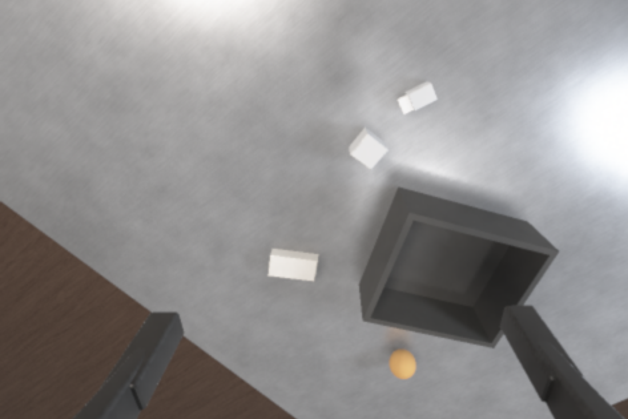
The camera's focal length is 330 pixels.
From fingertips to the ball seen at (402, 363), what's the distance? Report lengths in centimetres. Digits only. 44.0
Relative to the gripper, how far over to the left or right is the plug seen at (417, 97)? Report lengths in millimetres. right: 81
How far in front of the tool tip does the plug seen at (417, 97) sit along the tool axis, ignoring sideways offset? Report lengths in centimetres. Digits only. 26.5
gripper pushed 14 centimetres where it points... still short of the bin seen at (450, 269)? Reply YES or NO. YES
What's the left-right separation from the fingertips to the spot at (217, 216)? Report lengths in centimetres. left: 15.2
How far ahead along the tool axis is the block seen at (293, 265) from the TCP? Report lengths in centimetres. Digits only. 26.2
